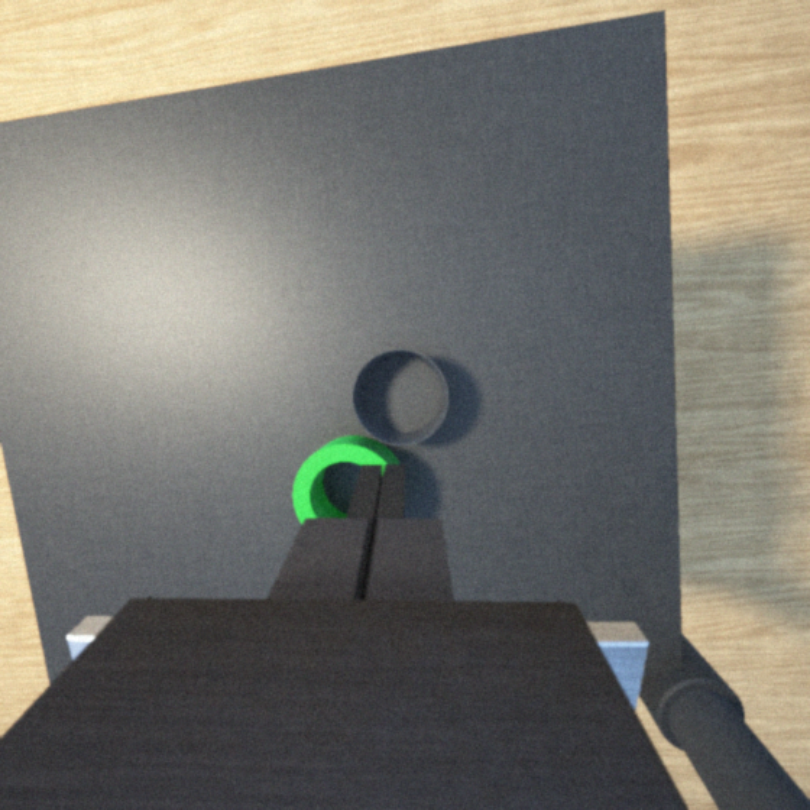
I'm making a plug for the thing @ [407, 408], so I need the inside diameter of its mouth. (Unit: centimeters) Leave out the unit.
9.4
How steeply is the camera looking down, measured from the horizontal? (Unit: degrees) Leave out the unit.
82
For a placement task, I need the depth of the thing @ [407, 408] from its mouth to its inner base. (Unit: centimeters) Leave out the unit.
3.8
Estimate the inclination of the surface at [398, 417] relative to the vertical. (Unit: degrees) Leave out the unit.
90
